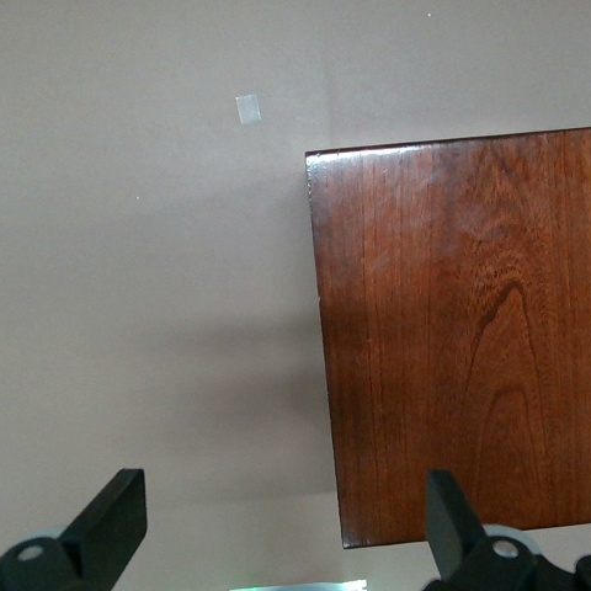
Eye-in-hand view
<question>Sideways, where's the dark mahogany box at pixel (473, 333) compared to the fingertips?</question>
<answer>Taken left-right from the claw, the dark mahogany box is located 13.8 centimeters right.</answer>
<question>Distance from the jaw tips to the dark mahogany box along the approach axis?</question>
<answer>In the pointing direction, the distance still to close between the jaws and the dark mahogany box is 22.7 centimeters.</answer>
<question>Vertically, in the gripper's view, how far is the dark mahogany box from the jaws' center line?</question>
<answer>To bring the jaws onto the dark mahogany box vertically in the wrist view, the gripper should travel 1.6 centimeters up.</answer>
